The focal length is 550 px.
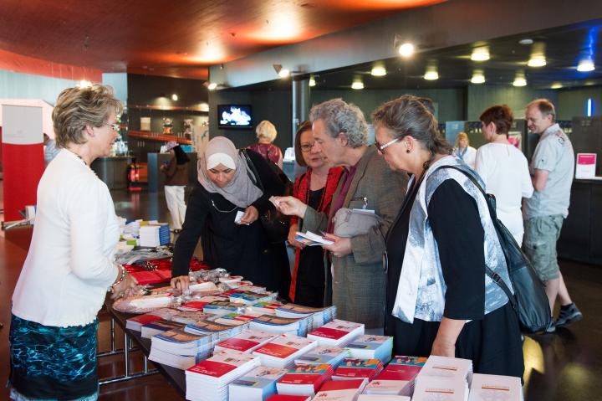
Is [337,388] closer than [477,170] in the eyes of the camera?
Yes

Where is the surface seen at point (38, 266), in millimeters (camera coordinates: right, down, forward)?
(-891, 225, 1881)

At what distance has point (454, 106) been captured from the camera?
11922 mm

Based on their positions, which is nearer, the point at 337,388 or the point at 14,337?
the point at 337,388

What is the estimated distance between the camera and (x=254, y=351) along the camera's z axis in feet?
5.51

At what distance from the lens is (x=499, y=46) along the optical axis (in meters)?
7.71

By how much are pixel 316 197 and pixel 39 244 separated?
1.57 metres

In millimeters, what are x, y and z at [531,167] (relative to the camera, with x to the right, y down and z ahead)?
(1992, -289, 4785)

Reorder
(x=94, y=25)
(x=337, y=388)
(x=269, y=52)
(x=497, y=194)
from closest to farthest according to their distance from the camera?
1. (x=337, y=388)
2. (x=497, y=194)
3. (x=94, y=25)
4. (x=269, y=52)

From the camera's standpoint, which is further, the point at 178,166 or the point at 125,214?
the point at 125,214

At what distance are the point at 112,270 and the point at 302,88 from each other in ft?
32.3

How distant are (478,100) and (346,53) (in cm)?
426

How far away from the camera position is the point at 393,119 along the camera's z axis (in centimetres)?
193

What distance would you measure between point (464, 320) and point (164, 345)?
97cm

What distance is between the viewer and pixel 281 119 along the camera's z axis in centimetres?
1475

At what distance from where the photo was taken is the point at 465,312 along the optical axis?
1736 millimetres

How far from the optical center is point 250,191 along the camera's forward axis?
3.26 metres

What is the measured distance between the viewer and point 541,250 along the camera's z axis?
4531 mm

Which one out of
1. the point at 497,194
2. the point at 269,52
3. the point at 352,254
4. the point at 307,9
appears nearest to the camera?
the point at 352,254

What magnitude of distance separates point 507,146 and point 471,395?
3398mm

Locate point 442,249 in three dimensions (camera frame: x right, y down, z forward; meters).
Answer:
(0.45, 0.16, 1.77)

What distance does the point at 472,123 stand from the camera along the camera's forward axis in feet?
34.3

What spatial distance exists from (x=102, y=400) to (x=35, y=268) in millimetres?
1797
